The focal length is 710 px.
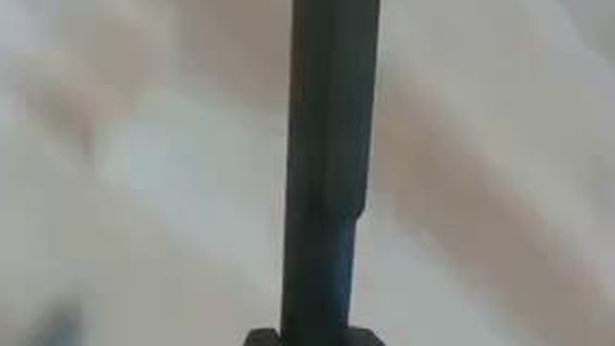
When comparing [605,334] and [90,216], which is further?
[605,334]

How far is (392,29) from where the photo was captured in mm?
229

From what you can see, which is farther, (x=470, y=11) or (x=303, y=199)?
(x=470, y=11)

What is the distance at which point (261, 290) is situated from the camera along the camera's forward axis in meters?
0.199

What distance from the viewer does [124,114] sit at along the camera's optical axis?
18.2 cm

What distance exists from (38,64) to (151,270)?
5.9cm

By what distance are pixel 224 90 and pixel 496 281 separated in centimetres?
11.5

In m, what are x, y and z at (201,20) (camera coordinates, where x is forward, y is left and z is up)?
(0.195, 0.030, 0.041)

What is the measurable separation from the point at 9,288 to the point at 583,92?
0.691ft

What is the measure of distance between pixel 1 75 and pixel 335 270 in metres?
0.115

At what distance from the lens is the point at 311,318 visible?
0.299 feet

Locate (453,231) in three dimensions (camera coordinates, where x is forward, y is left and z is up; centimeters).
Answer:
(23.6, -4.7, -2.0)

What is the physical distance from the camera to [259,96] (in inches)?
7.99

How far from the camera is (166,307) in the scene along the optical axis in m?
0.184

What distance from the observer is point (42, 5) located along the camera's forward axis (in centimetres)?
17.3

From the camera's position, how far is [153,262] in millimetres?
183

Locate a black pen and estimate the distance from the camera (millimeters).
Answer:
(327, 101), 85 millimeters

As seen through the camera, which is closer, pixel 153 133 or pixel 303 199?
pixel 303 199
